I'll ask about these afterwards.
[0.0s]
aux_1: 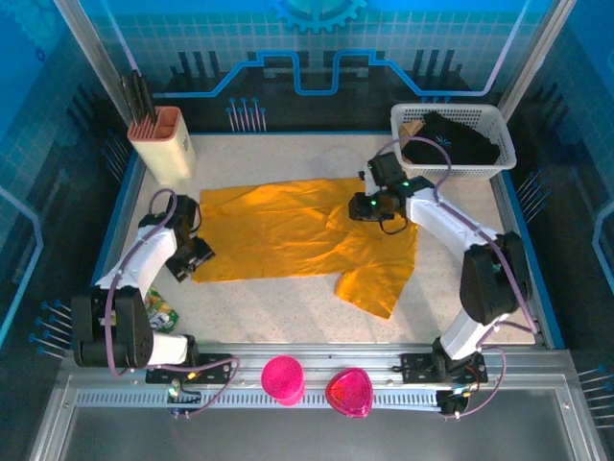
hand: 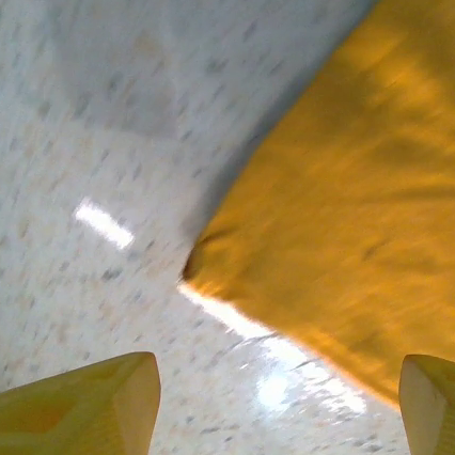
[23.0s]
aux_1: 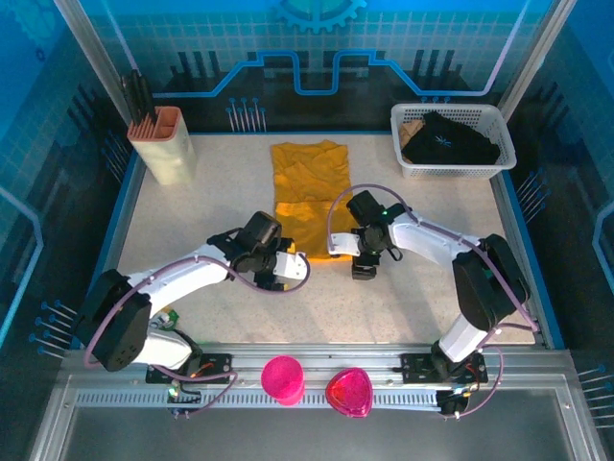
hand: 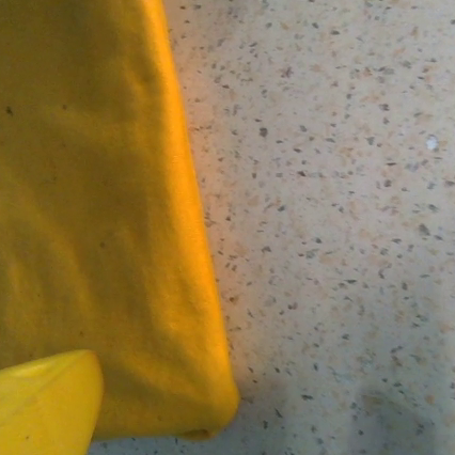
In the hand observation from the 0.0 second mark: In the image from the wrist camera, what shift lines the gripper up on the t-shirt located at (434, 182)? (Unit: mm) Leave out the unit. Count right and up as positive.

51, 22

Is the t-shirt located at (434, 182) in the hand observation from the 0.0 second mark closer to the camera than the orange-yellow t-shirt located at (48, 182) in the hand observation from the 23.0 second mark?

yes

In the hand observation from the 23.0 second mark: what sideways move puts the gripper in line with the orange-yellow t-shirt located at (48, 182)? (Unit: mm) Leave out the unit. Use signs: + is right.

-108

